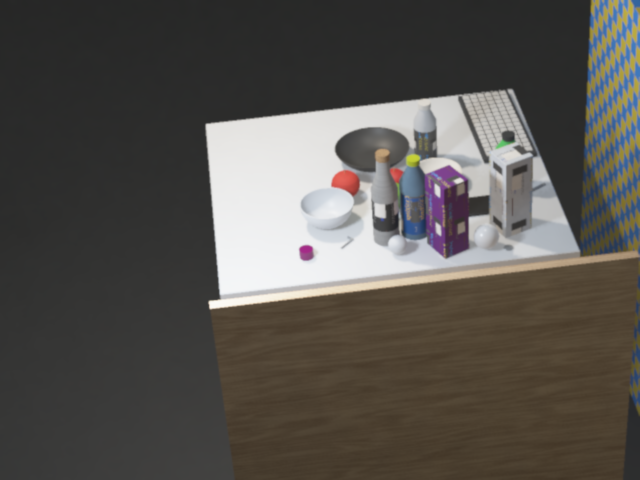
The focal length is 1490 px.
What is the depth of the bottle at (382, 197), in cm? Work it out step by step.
Real size ≈ 5.7 cm
Opposite edges: (371, 198), (397, 196)
Size in pixels = √((397 − 371)² + (198 − 196)²) = 26 px
Distance from the camera = focal length × real size / size in pixels = 1490 × 5.7 / 26 = 326.7 cm
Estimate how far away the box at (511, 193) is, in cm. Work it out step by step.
Real size ≈ 20.9 cm
Opposite edges: (511, 144), (511, 235)
Size in pixels = 235 − 144 = 91 px
Distance from the camera = focal length × real size / size in pixels = 1490 × 20.9 / 91 = 342.2 cm
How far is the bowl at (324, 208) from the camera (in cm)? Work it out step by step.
Real size ≈ 11.9 cm
Opposite edges: (300, 208), (352, 208)
Size in pixels = 352 − 300 = 52 px
Distance from the camera = focal length × real size / size in pixels = 1490 × 11.9 / 52 = 341.0 cm
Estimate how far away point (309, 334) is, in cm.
283.0
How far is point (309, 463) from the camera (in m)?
3.032
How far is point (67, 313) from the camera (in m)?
4.211
